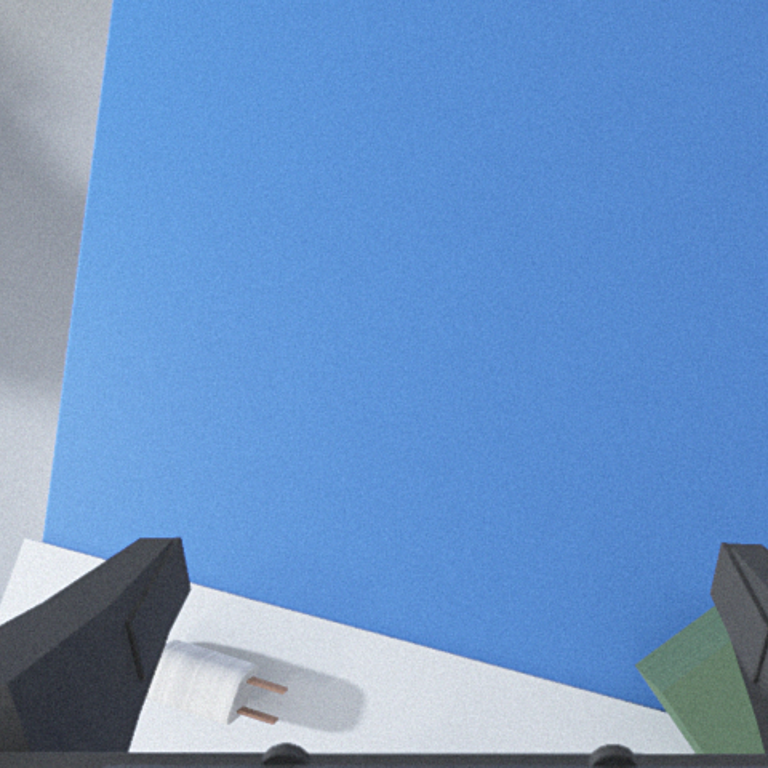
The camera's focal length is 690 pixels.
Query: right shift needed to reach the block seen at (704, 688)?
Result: yes
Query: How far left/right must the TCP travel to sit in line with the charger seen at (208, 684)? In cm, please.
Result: 10.5 centimeters to the left
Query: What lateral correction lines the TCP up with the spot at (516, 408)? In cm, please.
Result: 2.7 centimeters to the right
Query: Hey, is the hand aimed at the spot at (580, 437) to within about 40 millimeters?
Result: no
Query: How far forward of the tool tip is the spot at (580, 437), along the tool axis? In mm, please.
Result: about 193 millimeters
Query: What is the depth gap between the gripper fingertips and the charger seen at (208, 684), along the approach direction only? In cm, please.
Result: about 11.3 centimeters
